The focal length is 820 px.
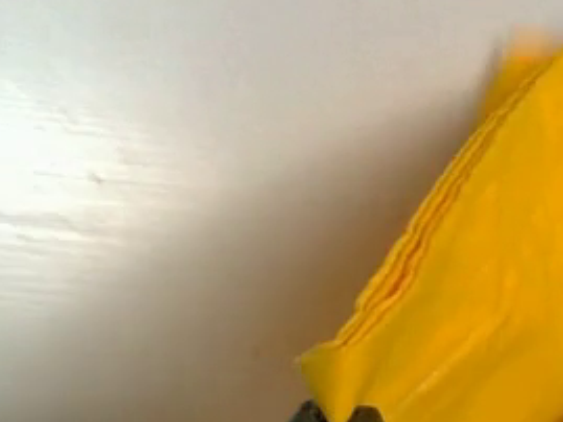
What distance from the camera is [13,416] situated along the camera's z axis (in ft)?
1.11

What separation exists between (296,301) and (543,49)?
0.20 metres

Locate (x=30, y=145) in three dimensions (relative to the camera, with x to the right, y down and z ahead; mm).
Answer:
(-100, -25, 350)

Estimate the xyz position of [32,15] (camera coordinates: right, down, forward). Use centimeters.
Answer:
(-9.8, -7.7, 35.4)

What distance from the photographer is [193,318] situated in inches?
14.52

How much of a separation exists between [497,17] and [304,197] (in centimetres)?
15.1

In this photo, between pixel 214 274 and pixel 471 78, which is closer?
pixel 214 274

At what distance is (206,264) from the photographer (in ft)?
1.22

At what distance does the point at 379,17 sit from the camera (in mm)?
418

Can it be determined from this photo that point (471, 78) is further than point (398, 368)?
Yes

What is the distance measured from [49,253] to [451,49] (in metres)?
0.23

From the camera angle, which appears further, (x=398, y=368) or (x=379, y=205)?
(x=379, y=205)

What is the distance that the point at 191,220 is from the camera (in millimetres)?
372

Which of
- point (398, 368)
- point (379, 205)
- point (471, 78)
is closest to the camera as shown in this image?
point (398, 368)

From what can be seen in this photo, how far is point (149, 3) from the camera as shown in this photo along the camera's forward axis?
1.225 ft

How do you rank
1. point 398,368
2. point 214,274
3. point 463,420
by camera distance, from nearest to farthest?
point 398,368 → point 463,420 → point 214,274

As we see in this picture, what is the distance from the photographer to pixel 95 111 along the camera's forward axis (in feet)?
1.18

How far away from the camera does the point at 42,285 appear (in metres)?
0.35

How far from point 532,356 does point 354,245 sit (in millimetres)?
169

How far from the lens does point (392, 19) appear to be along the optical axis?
42.0 centimetres

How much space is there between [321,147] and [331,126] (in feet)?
0.04

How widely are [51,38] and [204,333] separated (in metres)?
0.14

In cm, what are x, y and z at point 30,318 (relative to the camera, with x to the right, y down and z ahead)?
(-10.2, 4.5, 34.3)
